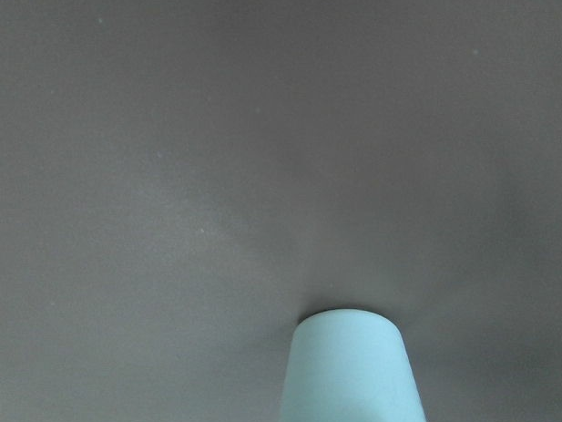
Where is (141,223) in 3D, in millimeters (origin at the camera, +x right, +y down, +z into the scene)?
(-59, 5, 180)

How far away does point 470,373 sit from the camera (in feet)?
0.86

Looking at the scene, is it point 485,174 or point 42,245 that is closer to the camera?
point 485,174

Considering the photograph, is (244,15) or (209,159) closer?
(244,15)

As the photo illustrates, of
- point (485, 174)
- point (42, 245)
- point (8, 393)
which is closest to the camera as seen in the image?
point (485, 174)

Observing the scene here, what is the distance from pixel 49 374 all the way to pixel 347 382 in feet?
0.78

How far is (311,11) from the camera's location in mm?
113

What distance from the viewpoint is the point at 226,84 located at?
5.10 inches

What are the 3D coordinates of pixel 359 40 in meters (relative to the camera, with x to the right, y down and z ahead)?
(0.022, -0.047, 0.118)

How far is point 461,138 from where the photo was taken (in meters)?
0.14

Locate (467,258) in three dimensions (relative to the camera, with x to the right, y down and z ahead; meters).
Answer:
(0.080, 0.020, 0.182)

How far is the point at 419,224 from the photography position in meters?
0.17

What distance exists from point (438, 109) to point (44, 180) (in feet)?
0.48

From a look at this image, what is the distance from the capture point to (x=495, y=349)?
23.8cm

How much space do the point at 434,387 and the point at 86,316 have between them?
0.733 ft

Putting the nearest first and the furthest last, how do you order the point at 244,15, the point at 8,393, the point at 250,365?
the point at 244,15, the point at 250,365, the point at 8,393

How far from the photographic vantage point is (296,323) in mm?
232

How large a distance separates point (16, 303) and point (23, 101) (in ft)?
0.47

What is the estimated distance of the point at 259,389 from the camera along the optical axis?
0.30 metres

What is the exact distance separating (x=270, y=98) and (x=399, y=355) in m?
0.14

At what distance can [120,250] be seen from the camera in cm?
19.4

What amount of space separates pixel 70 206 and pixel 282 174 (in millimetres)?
90

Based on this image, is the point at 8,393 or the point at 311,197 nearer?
the point at 311,197
